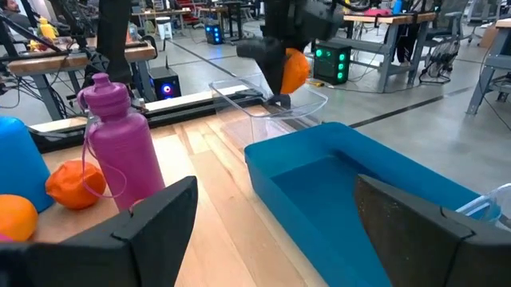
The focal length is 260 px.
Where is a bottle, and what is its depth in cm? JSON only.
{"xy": [117, 135], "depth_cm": 30.6}
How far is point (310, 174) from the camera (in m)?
0.43
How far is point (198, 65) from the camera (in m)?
4.50
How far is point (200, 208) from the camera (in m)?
0.37
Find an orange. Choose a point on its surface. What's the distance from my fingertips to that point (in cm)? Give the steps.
Where the fingertips would meet: at (279, 185), depth ≈ 10.9 cm
Orange: at (66, 190), depth ≈ 35.2 cm
Forward = object depth - fingertip depth = 35.2 - 10.9 = 24.3 cm
Right of the fingertips ≈ -26.8 cm
Down from the fingertips ≈ 4.9 cm
Distance = sqrt(forward^2 + right^2 + down^2) = sqrt(24.3^2 + (-26.8)^2 + 4.9^2) = 36.5 cm
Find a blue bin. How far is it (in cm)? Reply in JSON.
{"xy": [306, 163], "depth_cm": 45.5}
